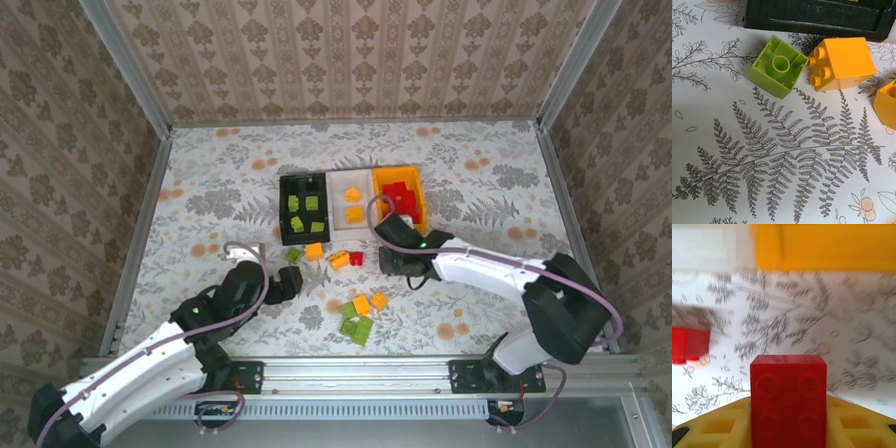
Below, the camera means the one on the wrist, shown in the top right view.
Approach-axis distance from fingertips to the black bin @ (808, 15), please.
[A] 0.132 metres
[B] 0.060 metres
A

